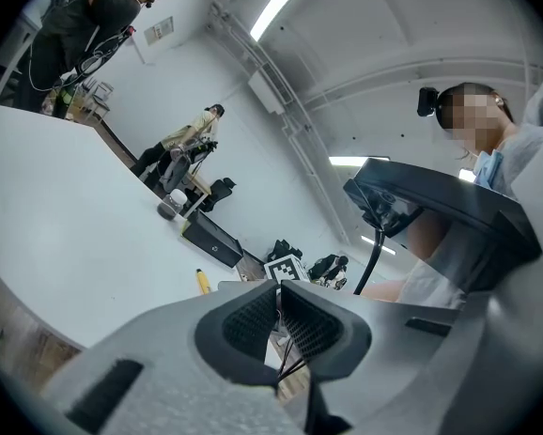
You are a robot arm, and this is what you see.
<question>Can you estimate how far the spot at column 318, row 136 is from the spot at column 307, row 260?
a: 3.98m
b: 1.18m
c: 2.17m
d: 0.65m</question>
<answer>a</answer>
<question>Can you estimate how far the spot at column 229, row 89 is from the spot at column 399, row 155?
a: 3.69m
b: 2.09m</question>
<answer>a</answer>
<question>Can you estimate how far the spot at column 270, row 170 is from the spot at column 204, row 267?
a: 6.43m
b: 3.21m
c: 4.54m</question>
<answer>b</answer>
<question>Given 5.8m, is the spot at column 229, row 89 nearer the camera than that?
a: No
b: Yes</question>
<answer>b</answer>
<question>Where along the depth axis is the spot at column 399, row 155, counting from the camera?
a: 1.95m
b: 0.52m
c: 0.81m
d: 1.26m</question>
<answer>a</answer>
